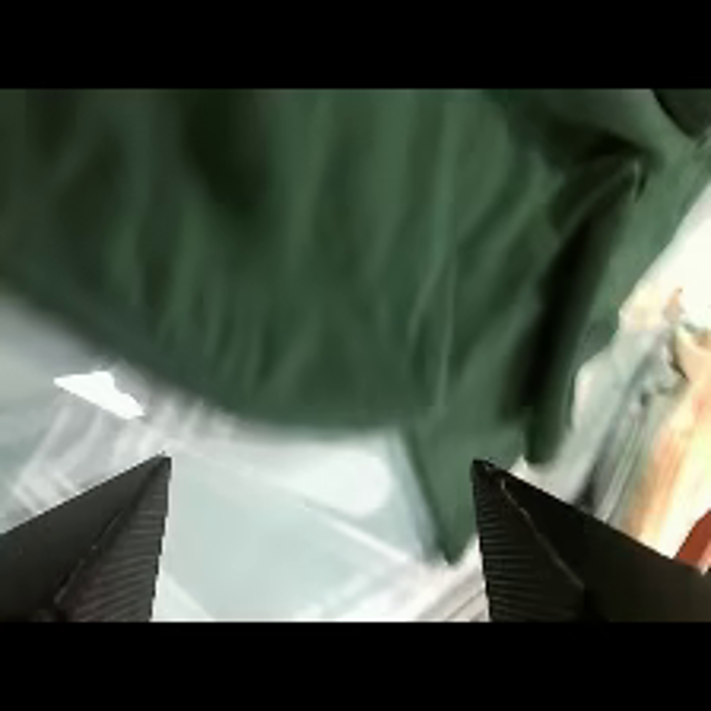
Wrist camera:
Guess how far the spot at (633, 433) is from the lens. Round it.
61 centimetres
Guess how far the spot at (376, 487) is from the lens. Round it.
30 centimetres
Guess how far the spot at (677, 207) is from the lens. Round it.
46 centimetres
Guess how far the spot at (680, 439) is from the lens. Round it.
60 centimetres
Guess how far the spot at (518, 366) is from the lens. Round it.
37 centimetres
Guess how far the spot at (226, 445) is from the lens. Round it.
21 centimetres
